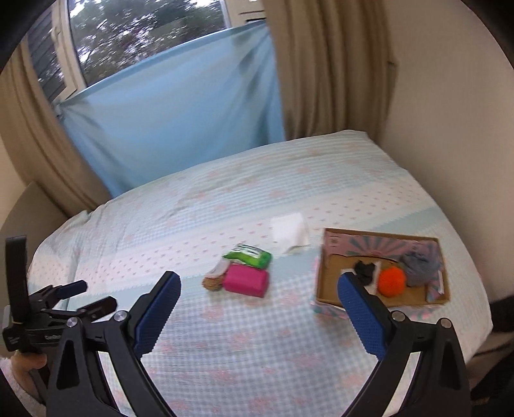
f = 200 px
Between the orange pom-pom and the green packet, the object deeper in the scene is the green packet.
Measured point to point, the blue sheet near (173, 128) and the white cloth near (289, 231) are 80.5 cm apart.
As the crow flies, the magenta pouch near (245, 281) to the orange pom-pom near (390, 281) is 33.8 cm.
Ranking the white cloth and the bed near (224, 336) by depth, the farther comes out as the white cloth.
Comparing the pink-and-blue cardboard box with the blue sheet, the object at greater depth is the blue sheet.
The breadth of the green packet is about 5.2 cm.
